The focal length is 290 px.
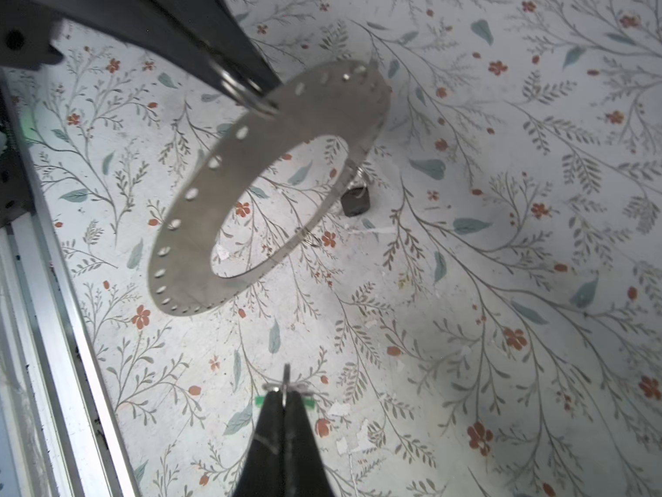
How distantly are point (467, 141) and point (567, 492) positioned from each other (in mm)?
263

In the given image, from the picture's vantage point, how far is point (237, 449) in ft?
0.75

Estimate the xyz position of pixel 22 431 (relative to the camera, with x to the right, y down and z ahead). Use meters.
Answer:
(-0.267, 0.149, 0.219)

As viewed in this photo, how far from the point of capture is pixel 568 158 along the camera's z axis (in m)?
0.30

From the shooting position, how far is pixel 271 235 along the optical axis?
10.67 inches

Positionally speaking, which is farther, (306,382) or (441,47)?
(441,47)

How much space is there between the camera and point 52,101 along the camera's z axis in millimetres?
298

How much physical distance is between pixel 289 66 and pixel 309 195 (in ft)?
0.48

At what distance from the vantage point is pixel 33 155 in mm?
282

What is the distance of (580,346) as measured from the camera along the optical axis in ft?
0.86

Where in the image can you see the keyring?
[325, 107]

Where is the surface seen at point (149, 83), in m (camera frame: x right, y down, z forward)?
(-0.211, -0.179, 0.307)

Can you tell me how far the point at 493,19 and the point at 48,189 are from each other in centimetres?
50.5

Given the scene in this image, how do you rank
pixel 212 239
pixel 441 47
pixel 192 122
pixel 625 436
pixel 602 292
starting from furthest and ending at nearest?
pixel 441 47 > pixel 192 122 > pixel 602 292 > pixel 625 436 > pixel 212 239

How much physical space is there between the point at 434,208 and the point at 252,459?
10.06 inches

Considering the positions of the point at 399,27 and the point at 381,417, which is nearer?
the point at 381,417

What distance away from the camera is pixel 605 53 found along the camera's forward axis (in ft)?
1.07

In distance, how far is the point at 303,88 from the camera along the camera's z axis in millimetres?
91
